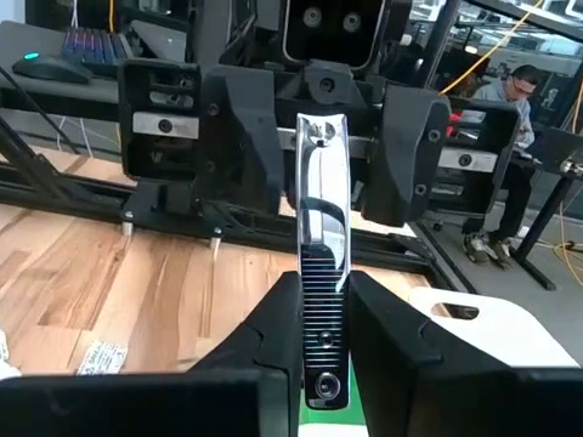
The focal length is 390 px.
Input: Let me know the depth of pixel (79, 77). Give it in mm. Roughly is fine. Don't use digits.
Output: seven hundred sixty-four millimetres
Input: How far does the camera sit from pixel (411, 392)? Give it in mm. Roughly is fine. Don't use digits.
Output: sixty millimetres
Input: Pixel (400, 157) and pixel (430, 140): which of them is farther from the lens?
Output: pixel (430, 140)
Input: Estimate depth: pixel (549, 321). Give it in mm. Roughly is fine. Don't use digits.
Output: two thousand two hundred ninety-three millimetres
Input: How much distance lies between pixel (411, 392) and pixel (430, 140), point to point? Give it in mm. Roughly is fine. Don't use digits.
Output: one hundred thirty millimetres
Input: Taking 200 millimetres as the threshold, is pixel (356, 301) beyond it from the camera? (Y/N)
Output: N
